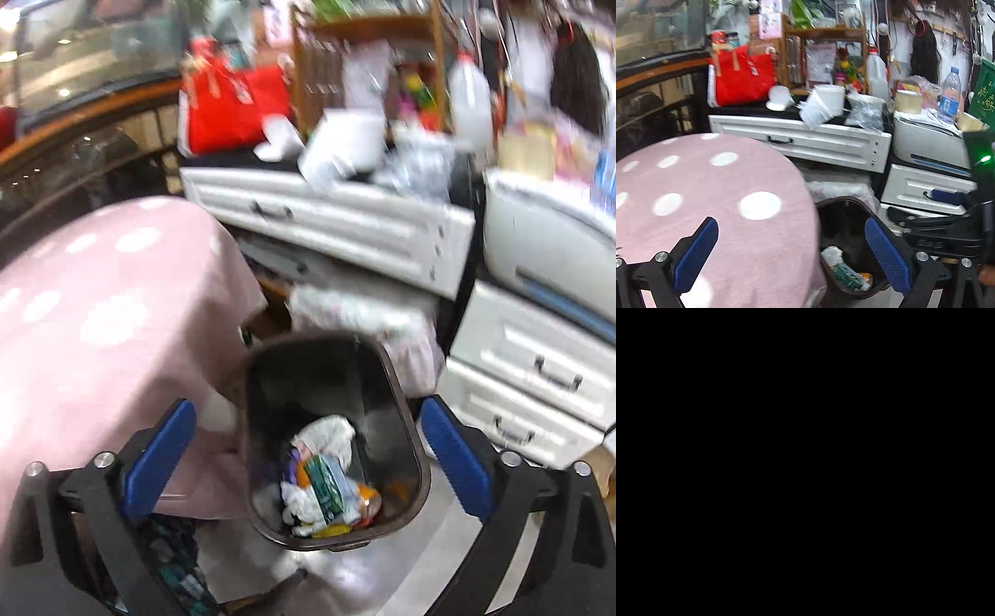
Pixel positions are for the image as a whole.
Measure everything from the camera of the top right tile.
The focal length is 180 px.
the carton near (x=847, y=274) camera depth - 45.1 cm
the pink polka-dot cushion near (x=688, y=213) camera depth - 25.6 cm
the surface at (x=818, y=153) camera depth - 66.8 cm
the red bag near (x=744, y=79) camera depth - 68.1 cm
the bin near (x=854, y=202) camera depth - 53.0 cm
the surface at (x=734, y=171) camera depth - 37.5 cm
